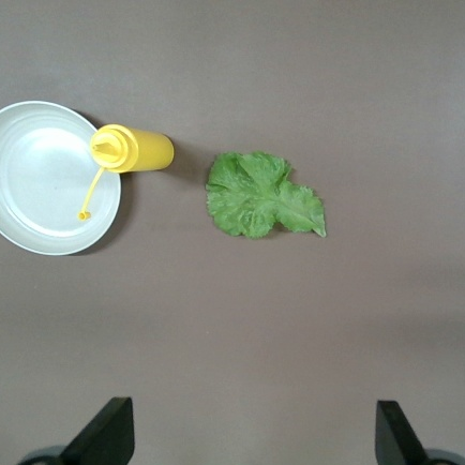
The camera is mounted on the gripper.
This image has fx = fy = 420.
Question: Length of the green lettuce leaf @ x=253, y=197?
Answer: 14.4 centimeters

